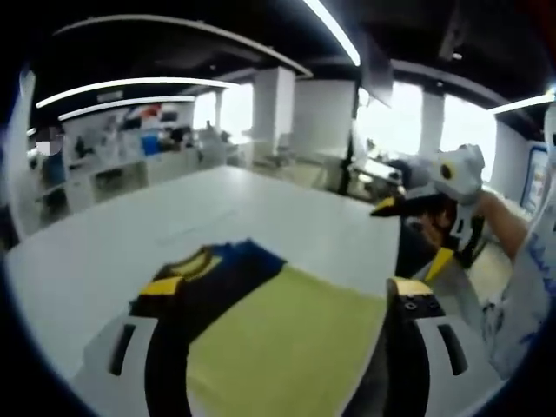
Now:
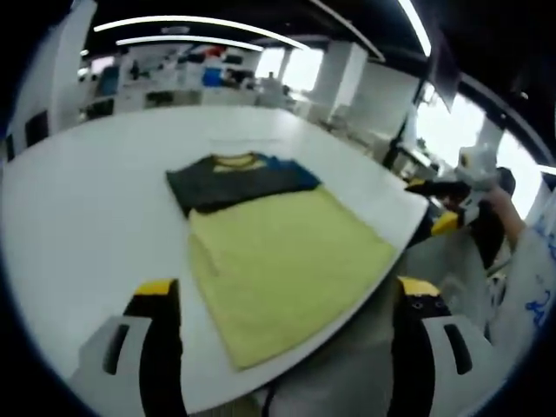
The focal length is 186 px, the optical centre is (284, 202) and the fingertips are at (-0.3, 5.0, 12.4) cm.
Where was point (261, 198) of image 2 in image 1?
[230, 308]
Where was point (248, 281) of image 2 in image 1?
[248, 401]
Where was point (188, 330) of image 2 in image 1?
out of view
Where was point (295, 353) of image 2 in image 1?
out of view
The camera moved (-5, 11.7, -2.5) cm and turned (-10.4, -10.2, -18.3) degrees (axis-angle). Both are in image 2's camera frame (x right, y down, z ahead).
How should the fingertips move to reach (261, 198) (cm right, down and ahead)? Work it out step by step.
Match in image 1: (230, 308)
Lens distortion: too large to triangulate
Estimated depth ≈ 37.3 cm
Right of the camera = (x - centre x) * depth / focal length = (261 - 284) * 37.3 / 186 = -4.6 cm
Down from the camera = (y - centre y) * depth / focal length = (198 - 202) * 37.3 / 186 = -0.8 cm
Offset = (right, down, depth) - fingertips = (-4.6, -0.8, 37.3) - (-0.3, 5.0, 12.4) = (-4.3, -5.8, 24.9) cm
Is that point where the fingertips would close? no
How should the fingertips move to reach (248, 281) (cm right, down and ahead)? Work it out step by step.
Match in image 1: (248, 401)
Lens distortion: too large to triangulate
Estimated depth ≈ 22.2 cm
Right of the camera ≈ -4.7 cm
Down from the camera ≈ 10.3 cm
Offset = (right, down, depth) - fingertips = (-4.7, 10.3, 22.2) - (-0.3, 5.0, 12.4) = (-4.4, 5.3, 9.8) cm
Is that point where the fingertips would close? no
